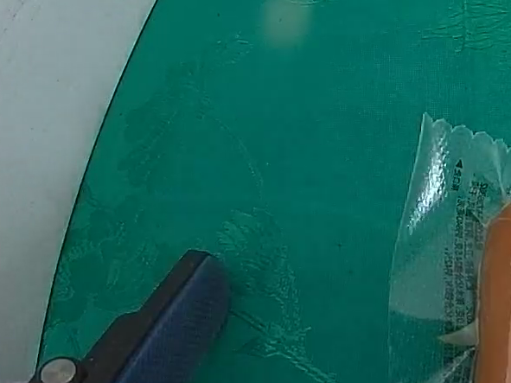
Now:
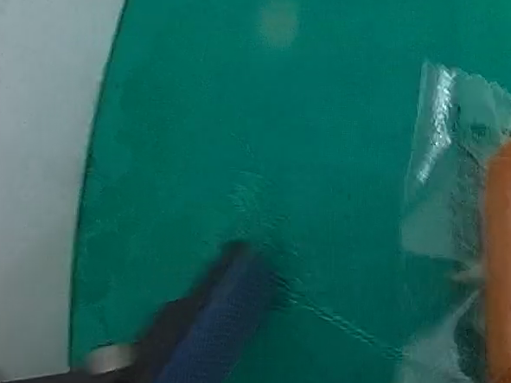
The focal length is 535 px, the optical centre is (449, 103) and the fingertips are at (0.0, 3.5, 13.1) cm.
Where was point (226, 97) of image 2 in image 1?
[227, 136]
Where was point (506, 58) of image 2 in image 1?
out of view
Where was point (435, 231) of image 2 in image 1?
[427, 289]
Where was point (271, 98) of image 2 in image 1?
[272, 142]
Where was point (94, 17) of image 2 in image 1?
[107, 43]
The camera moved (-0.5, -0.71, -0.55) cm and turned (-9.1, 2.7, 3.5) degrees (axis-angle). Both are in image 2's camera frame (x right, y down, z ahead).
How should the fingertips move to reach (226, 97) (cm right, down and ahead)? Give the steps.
Same point in image 1: (227, 136)
Lens distortion: too large to triangulate
Estimated depth ≈ 14.0 cm
Right of the camera ≈ -6.3 cm
Down from the camera ≈ -0.2 cm
Offset = (right, down, depth) - fingertips = (-6.3, -0.2, 14.0) - (0.0, 3.5, 13.1) = (-6.3, -3.7, 0.9) cm
Between the fingers? no
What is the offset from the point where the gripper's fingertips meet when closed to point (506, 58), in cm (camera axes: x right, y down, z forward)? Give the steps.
Same point in image 1: out of view, so can't triangulate
Estimated depth ≈ 14.5 cm
Right of the camera = (x - centre x) × depth / focal length = (506 - 449) × 14.5 / 535 = 1.5 cm
Down from the camera = (y - centre y) × depth / focal length = (58 - 103) × 14.5 / 535 = -1.2 cm
Offset = (right, down, depth) - fingertips = (1.5, -1.2, 14.5) - (0.0, 3.5, 13.1) = (1.5, -4.7, 1.4) cm
Between the fingers? no
